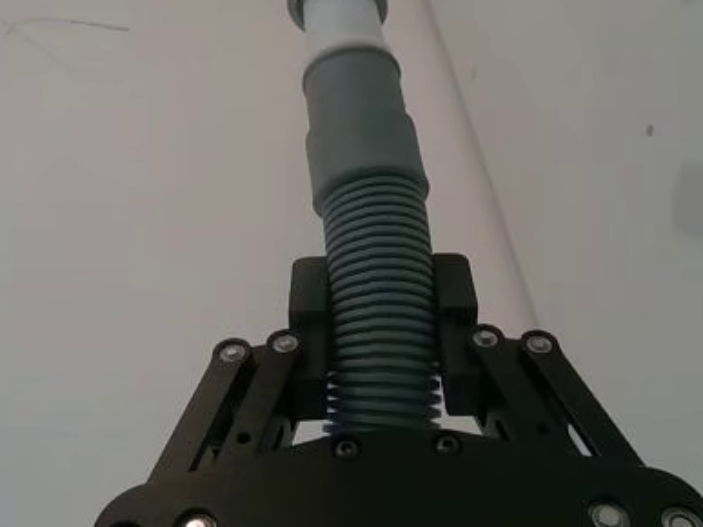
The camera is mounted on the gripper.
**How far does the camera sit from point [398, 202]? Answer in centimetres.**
15.5

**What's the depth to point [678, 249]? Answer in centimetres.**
28.5

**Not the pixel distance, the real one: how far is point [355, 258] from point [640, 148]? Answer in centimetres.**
22.0

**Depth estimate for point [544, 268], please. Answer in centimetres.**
39.7

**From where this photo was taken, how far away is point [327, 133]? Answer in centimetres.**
16.2

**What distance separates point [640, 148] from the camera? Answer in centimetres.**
32.0

